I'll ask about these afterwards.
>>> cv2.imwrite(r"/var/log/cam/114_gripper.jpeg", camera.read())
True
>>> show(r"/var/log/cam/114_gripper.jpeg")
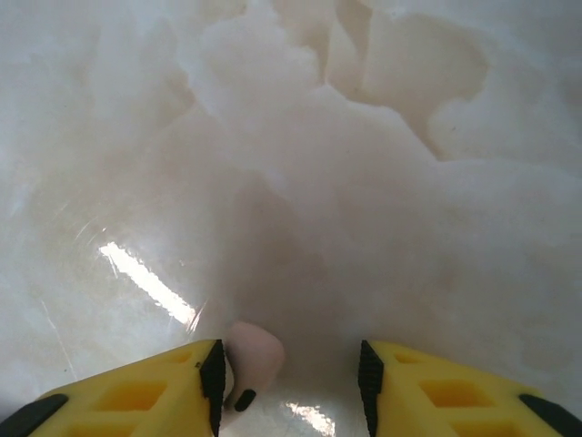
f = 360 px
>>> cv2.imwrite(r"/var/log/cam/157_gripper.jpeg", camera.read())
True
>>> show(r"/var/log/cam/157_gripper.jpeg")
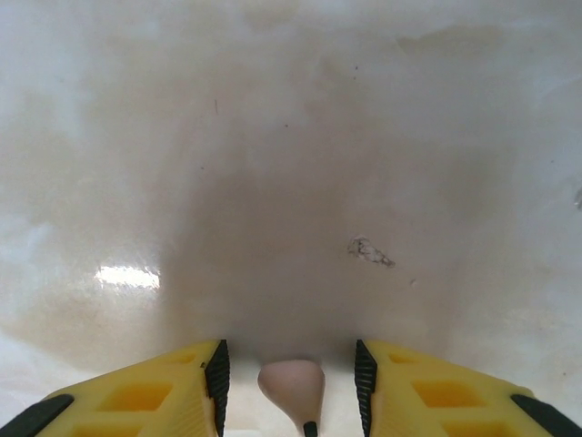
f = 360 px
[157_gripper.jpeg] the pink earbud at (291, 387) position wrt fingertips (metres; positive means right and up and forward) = [-0.001, -0.003, -0.007]
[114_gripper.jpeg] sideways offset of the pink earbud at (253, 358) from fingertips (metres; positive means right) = -0.011
